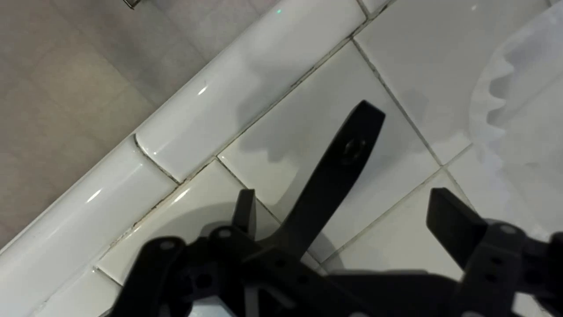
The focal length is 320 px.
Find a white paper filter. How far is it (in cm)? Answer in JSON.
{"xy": [524, 154], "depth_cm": 22.9}
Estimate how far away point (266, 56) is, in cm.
18.9
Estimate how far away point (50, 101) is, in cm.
104.9
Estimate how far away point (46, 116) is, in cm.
106.1
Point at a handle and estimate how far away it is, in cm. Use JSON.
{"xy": [325, 189], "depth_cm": 15.8}
